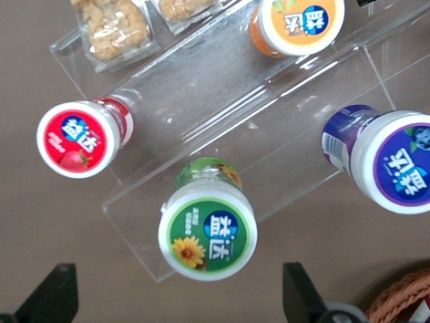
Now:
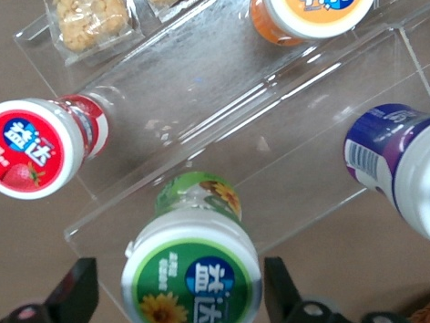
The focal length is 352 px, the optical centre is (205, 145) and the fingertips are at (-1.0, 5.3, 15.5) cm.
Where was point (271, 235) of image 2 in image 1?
[266, 208]
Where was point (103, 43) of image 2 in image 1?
[126, 53]
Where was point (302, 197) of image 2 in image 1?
[290, 178]
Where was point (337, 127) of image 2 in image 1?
[317, 123]
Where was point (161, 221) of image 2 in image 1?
[186, 188]
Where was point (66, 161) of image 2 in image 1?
[108, 148]
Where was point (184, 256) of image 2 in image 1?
[203, 210]
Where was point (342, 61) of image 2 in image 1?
[321, 71]
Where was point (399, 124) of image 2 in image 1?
[357, 118]
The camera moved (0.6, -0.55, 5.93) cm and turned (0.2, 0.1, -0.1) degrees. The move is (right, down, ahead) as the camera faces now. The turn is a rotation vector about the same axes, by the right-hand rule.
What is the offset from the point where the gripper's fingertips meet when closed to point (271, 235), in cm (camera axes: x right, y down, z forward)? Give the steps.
Same point in image 1: (266, 208)
Lens distortion: small
Without the rotation = (266, 208) rotated by (-0.2, -0.1, 0.1) degrees = (265, 209)
Shift in y = 209 - 235 = -26 px
Pixels from centre = 209 - 145 = 64 px
Depth = (focal length · move down - pixels from centre · move ahead) / shift = (352 · (-0.55) - 64 · 5.93) / (-26) = (-193.6 - 379.52) / (-26) = -573.12 / (-26) = 22.0 cm
Right of the camera = (x - centre x) · depth / focal length = (271 - 205) · 22.0 / 352 = 4.1 cm
Down from the camera = (y - centre y) · depth / focal length = (235 - 145) · 22.0 / 352 = 5.6 cm
Offset = (right, down, depth) - fingertips = (4.1, 5.6, 22.0) - (-1.0, 5.3, 15.5) = (5.1, 0.3, 6.5) cm
Is that point where the fingertips would close? no
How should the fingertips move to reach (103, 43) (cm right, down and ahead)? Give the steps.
Same point in image 1: (126, 53)
Lens distortion: small
Without the rotation = (126, 53) rotated by (-0.2, -0.1, 0.1) degrees = (126, 54)
Shift in x = 126 - 103 = 23 px
Pixels from centre = 126 - 205 = -79 px
Depth = (focal length · move right - pixels from centre · move ahead) / shift = (352 · 0.6 - (-79) · 5.93) / 23 = (211.2 - (-468.47)) / 23 = 679.67 / 23 = 29.6 cm
Right of the camera = (x - centre x) · depth / focal length = (103 - 205) · 29.6 / 352 = -8.6 cm
Down from the camera = (y - centre y) · depth / focal length = (43 - 145) · 29.6 / 352 = -8.6 cm
Offset = (right, down, depth) - fingertips = (-8.6, -8.6, 29.6) - (-1.0, 5.3, 15.5) = (-7.6, -13.9, 14.1) cm
Is that point where the fingertips would close? no
